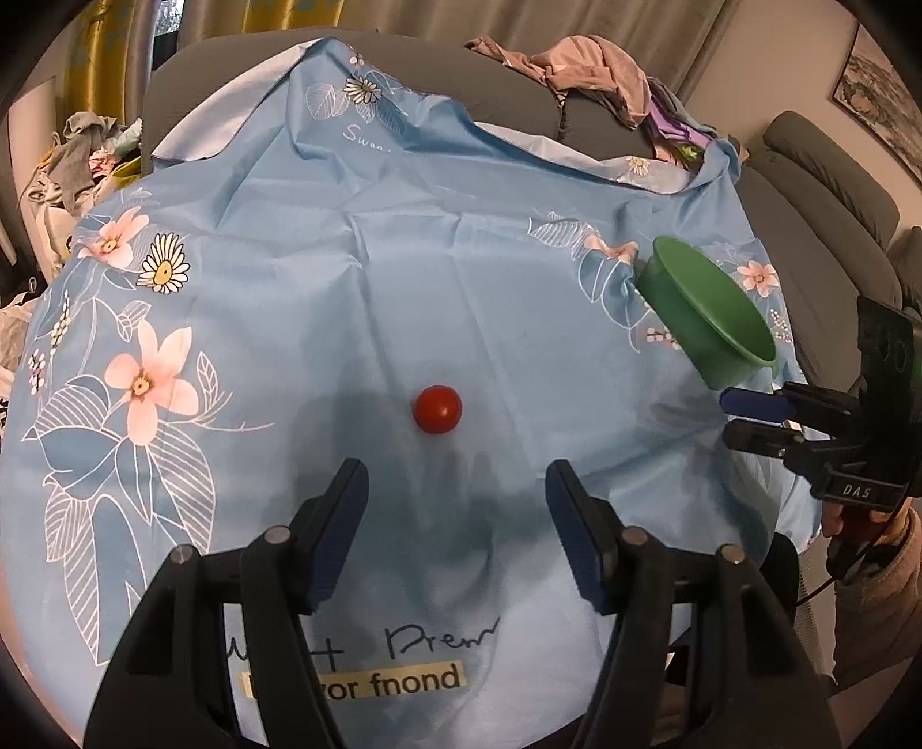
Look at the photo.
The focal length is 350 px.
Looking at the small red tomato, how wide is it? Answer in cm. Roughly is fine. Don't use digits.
three centimetres
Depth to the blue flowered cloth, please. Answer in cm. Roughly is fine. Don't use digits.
twenty-two centimetres
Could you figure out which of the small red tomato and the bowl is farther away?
the bowl
